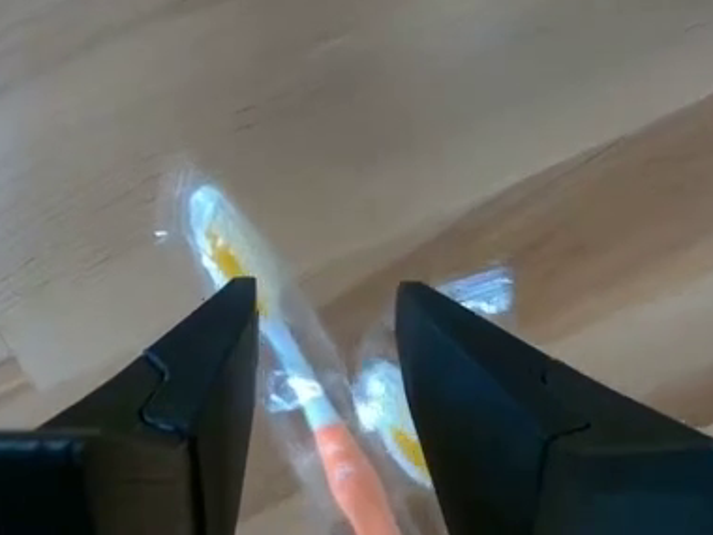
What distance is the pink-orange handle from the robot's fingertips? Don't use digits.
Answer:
seven centimetres
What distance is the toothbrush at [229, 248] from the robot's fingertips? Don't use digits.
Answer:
four centimetres
